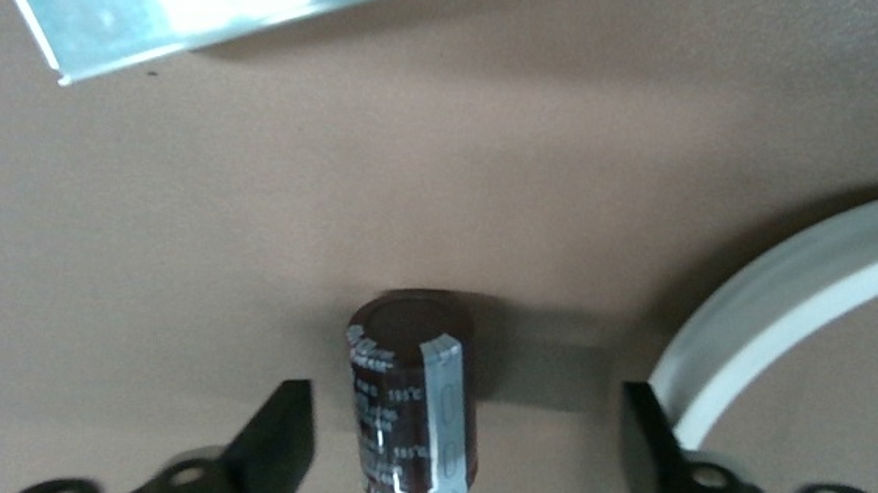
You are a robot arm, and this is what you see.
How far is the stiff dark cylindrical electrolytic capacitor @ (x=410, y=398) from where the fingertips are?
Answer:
That's about 1.6 in.
